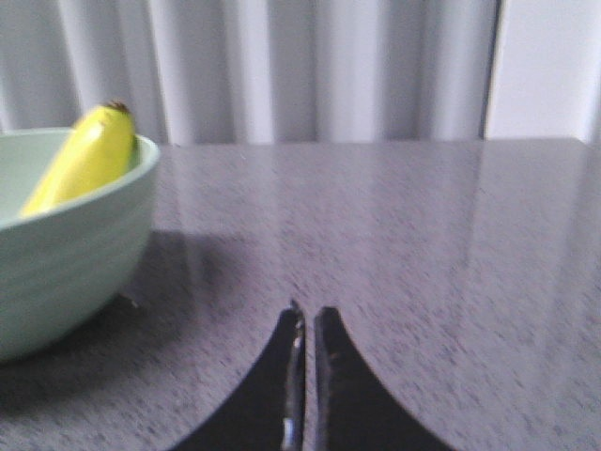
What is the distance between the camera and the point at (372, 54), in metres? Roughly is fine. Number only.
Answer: 0.60
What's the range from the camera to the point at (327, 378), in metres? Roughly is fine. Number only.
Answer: 0.08
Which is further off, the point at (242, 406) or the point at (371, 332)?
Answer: point at (371, 332)
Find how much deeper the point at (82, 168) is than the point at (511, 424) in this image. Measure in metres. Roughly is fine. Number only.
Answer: 0.08
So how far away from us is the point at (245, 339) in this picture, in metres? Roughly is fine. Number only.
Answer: 0.26
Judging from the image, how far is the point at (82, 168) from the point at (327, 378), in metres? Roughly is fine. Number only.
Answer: 0.25
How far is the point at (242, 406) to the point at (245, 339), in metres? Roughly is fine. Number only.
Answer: 0.19
